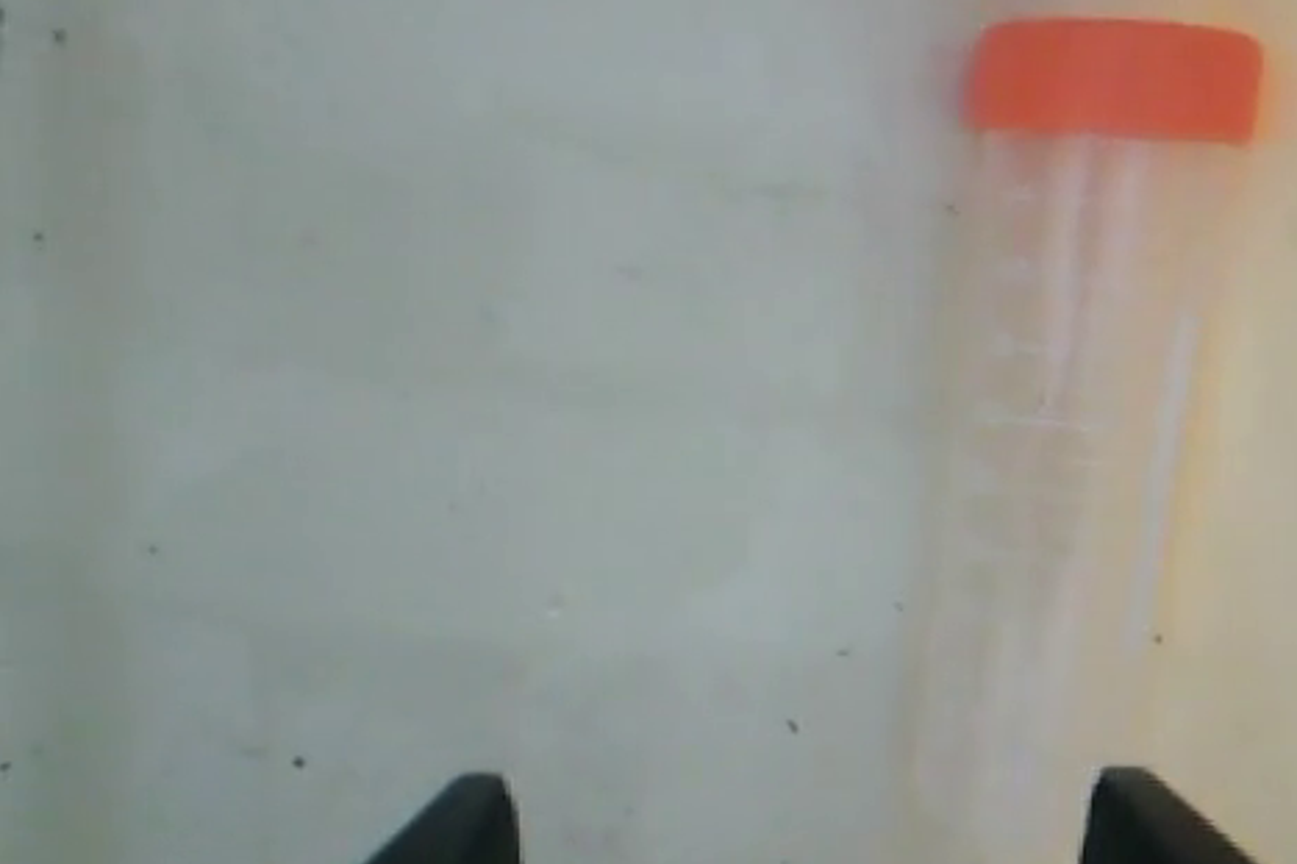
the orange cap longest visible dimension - 3.5 centimeters
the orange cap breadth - 1.3 centimeters
